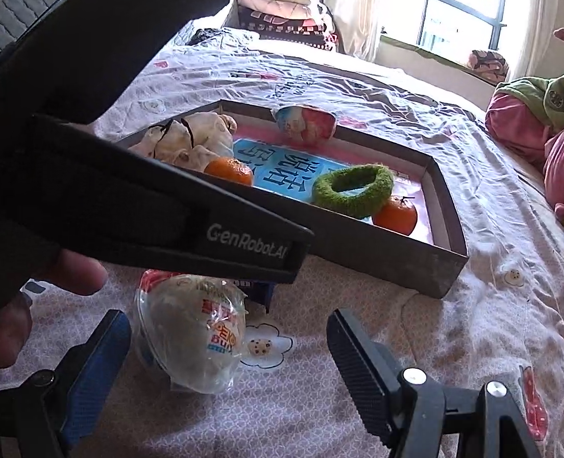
Which one's further back, the tray near (432, 275) or the spot at pixel (396, 415)?

The tray near (432, 275)

Which one is deeper in the image, the spot at pixel (78, 391) or the spot at pixel (366, 127)?

The spot at pixel (366, 127)

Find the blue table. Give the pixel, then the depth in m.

I don't see any blue table in this image.

Which sits further from the lens, the spot at pixel (303, 30) or the spot at pixel (164, 449)?

The spot at pixel (303, 30)

